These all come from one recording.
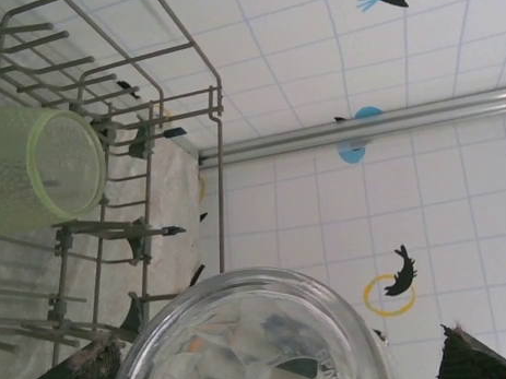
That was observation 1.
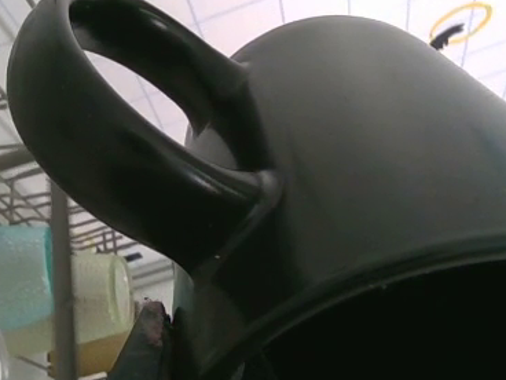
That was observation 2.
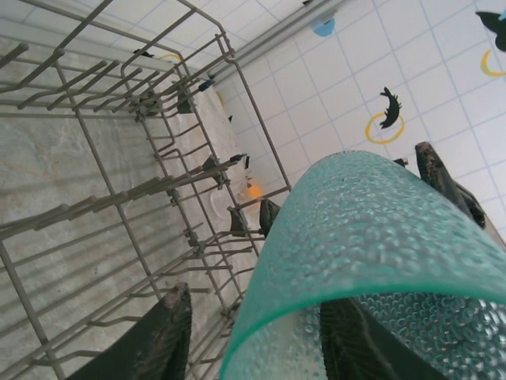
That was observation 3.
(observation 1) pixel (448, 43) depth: 22 inches
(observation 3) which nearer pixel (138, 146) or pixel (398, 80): pixel (138, 146)
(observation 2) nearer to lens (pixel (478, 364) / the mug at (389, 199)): the mug at (389, 199)
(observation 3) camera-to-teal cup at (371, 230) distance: 4 inches
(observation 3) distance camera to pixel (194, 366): 13 inches
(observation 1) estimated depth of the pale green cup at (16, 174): 8 inches
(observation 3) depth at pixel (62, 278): 11 inches
